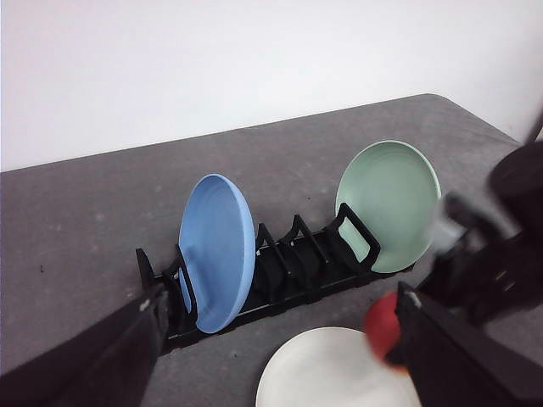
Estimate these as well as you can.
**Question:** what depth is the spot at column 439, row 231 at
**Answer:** Approximately 15.2 inches.

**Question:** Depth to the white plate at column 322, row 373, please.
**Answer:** About 19.0 inches.

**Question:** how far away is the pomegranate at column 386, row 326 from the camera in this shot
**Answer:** Approximately 15.6 inches.

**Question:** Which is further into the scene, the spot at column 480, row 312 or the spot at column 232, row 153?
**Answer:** The spot at column 232, row 153.

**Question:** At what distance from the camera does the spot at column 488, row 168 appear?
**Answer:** Looks like 34.1 inches.

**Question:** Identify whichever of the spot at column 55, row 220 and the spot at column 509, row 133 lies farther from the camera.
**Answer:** The spot at column 509, row 133, I'd say.

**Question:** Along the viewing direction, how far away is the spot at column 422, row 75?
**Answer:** Roughly 42.1 inches.

